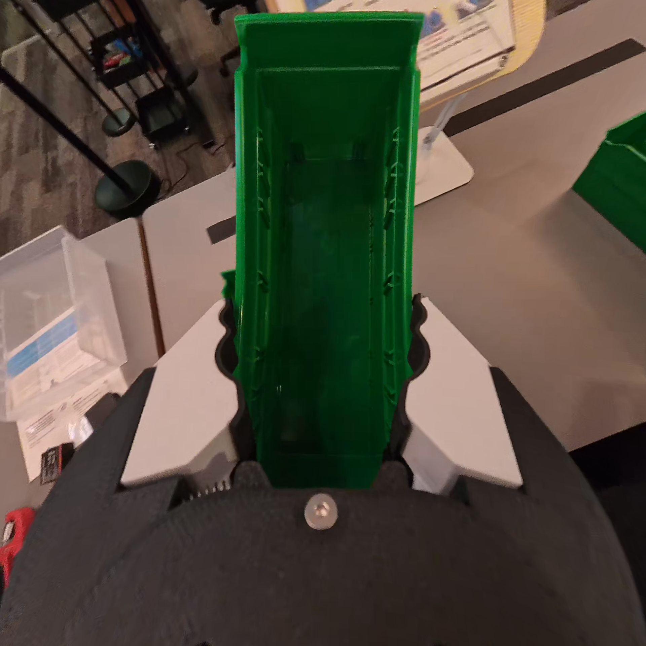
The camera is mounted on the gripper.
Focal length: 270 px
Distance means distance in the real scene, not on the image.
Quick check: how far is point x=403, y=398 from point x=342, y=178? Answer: 8.8 inches.
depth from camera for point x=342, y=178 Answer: 9.6 inches.
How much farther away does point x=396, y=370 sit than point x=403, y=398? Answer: 3.0 inches.
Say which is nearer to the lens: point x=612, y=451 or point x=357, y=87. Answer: Point x=357, y=87.
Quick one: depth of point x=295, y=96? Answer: 7.7 inches.
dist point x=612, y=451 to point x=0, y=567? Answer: 36.8 inches.
